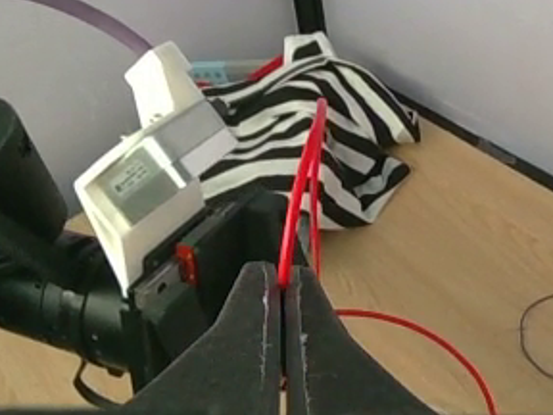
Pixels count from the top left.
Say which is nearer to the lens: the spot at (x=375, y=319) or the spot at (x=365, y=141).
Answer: spot at (x=375, y=319)
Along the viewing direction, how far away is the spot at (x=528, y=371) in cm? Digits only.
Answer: 66.7
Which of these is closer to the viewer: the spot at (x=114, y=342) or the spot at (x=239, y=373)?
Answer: spot at (x=239, y=373)
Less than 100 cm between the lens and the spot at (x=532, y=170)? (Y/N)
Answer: Y.
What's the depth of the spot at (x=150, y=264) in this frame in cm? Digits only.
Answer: 30.1
